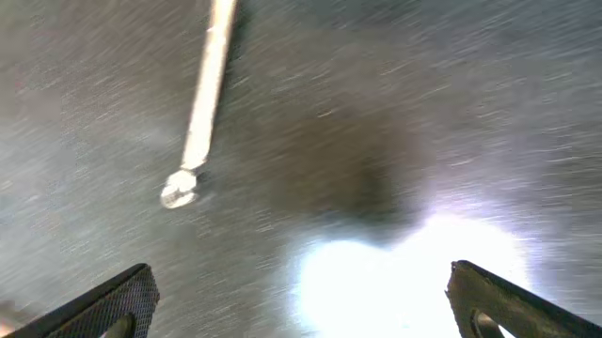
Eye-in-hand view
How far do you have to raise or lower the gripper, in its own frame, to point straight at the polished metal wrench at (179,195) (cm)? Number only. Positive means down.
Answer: 5.2
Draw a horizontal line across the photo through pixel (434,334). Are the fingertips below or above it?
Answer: above
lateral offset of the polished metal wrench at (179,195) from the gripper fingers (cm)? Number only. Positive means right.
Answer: -10.1
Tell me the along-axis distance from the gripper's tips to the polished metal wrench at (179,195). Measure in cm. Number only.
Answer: 13.1
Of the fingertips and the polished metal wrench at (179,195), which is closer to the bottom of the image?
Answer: the fingertips
